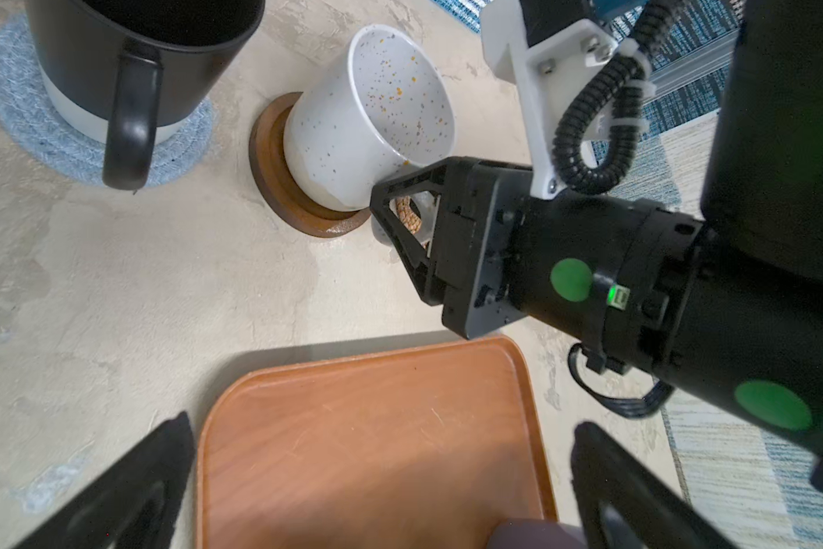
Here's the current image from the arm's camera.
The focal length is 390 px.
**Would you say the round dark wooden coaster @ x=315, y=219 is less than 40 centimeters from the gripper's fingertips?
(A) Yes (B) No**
A

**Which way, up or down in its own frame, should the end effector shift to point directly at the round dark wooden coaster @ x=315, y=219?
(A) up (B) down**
B

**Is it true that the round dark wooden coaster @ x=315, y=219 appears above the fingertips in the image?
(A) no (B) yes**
B

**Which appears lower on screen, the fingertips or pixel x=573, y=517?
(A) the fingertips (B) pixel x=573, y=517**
B

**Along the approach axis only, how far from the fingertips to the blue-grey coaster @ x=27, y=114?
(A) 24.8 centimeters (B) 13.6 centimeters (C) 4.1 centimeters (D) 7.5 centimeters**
B

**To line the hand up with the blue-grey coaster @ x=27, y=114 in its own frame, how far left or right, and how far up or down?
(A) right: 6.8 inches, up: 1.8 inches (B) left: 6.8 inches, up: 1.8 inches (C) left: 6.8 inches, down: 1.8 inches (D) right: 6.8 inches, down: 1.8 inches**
B

